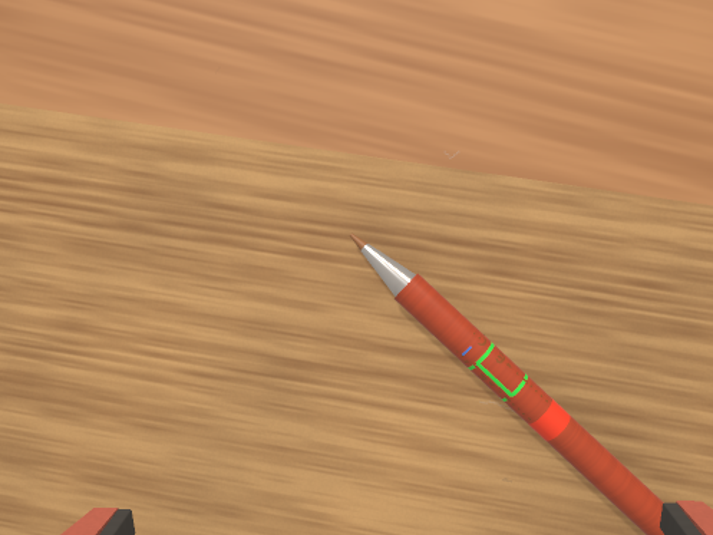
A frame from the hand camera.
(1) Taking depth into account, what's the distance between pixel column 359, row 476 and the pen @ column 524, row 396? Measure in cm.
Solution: 5.7 centimetres
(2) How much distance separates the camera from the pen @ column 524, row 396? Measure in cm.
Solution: 15.0 centimetres
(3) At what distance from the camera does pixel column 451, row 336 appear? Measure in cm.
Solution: 15.3 centimetres
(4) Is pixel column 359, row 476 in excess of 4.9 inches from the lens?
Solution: yes
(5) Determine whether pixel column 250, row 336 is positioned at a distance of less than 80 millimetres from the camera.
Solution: no
